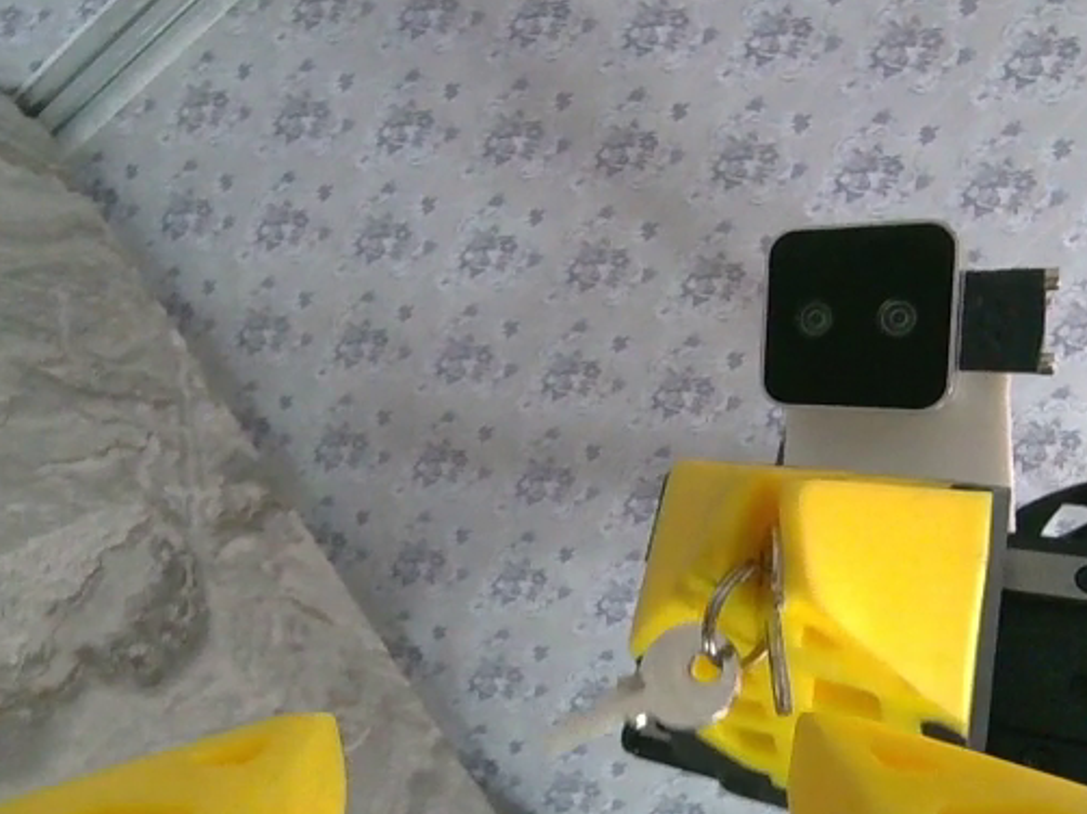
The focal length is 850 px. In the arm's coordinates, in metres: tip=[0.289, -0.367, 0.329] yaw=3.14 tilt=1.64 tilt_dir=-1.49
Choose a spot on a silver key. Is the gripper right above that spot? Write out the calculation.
Silver key: at (661, 689)
Spot straight below the gripper: below the picture
Error right in the picture: about 0.018 m
Error up in the picture: about 0.029 m
Picture right, in the arm's axes = (cos(yaw), sin(yaw)) = (cos(3.14), sin(3.14)) = (-1.000, 0.002)
Picture up, in the arm's axes = (-sin(yaw), cos(yaw)) = (-0.002, -1.000)
Move = error right * picture right + error up * picture up = 0.018 * (-1.000, 0.002) + 0.029 * (-0.002, -1.000) = (-0.018, -0.029) m
New position = tip + move = (0.289, -0.367) + (-0.018, -0.029) = (0.271, -0.396) m
Distance to move = sqrt((-0.018)^2 + (-0.029)^2) = 0.034 m
Lined up (within 0.02 m)? 0.034 >= 0.02, so no
